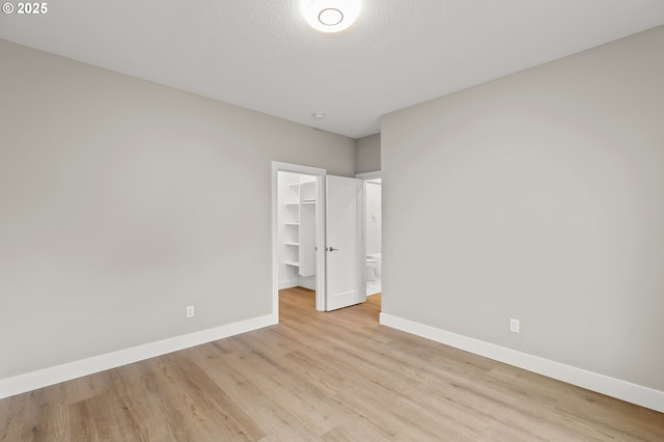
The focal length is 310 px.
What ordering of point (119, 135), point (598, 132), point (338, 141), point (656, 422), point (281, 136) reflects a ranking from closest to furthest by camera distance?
1. point (656, 422)
2. point (598, 132)
3. point (119, 135)
4. point (281, 136)
5. point (338, 141)

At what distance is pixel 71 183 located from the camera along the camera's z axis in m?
2.62

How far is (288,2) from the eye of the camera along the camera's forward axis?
1955mm

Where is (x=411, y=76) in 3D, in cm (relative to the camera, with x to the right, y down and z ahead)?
(76, -139, 294)

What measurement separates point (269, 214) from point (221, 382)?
2.00 meters

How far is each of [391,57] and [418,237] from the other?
197 cm

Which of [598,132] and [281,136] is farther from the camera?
[281,136]

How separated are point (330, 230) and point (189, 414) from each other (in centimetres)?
289

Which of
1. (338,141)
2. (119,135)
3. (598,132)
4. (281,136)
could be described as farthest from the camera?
(338,141)

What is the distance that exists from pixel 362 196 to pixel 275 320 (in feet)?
7.66

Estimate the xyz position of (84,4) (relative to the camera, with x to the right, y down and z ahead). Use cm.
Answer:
(-159, -139, 197)

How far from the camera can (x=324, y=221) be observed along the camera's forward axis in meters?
4.55

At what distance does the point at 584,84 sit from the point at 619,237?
1254 millimetres

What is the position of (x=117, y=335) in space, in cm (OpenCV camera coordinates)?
(-200, 107, 285)

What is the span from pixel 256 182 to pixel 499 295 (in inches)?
117

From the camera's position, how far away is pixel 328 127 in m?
4.48

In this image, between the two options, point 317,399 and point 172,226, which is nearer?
point 317,399

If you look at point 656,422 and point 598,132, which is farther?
point 598,132

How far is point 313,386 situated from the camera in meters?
2.50

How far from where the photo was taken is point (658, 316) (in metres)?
2.20

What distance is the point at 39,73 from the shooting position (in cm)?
250

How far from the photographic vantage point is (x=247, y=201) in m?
3.76

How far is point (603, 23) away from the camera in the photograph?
84.6 inches
